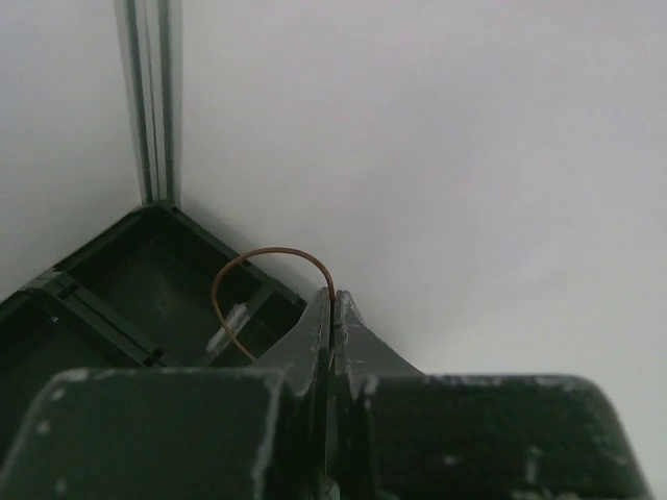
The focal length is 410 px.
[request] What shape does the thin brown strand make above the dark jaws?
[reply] A curved loop
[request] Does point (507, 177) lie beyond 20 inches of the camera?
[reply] Nope.
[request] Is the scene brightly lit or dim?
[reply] Dim
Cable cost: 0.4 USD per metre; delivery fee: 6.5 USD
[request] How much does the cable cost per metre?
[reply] 0.4 USD
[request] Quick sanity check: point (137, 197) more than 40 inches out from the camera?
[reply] Nope.
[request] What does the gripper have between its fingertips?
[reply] A thin reddish-brown wire or cord
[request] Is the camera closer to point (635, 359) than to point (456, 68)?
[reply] Nope.
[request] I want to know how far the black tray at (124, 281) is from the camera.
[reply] 16.5 inches.
